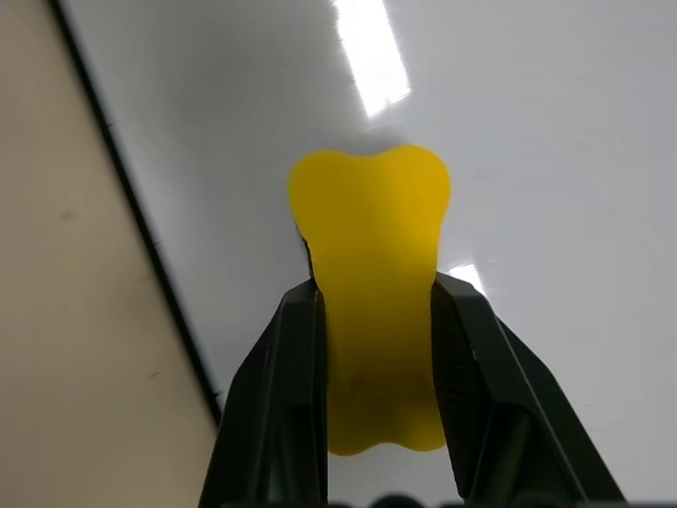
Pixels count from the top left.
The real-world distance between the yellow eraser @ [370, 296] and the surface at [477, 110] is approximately 6.9 cm.
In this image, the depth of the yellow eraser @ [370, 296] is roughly 8.6 cm.
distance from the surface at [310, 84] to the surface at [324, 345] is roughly 7.7 cm
